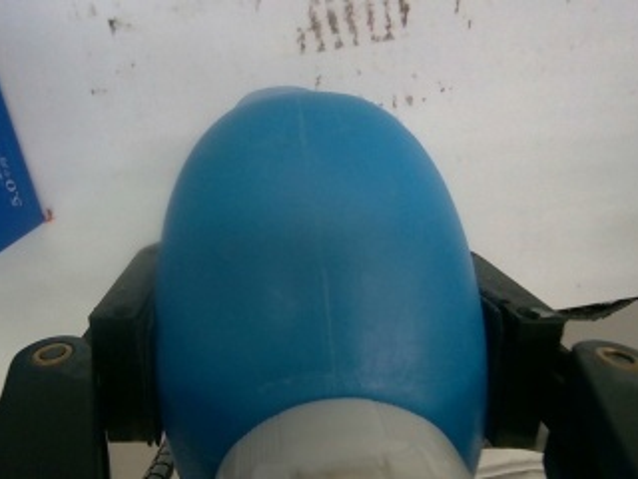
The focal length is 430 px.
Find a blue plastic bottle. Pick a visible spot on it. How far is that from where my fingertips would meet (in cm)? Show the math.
Where the fingertips would meet: at (296, 268), depth ≈ 11.4 cm
Blue plastic bottle: at (319, 270), depth ≈ 6.9 cm
Forward = object depth - fingertip depth = 6.9 - 11.4 = -4.5 cm
Right of the fingertips ≈ 0.0 cm
Down from the fingertips ≈ -0.3 cm
Straight-line distance = √(forward² + right² + down²) = √((-4.5)² + 0.0² + (-0.3)²) = 4.5 cm
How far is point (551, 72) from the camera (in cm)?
28.7
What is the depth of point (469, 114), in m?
0.295
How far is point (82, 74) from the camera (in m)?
0.274
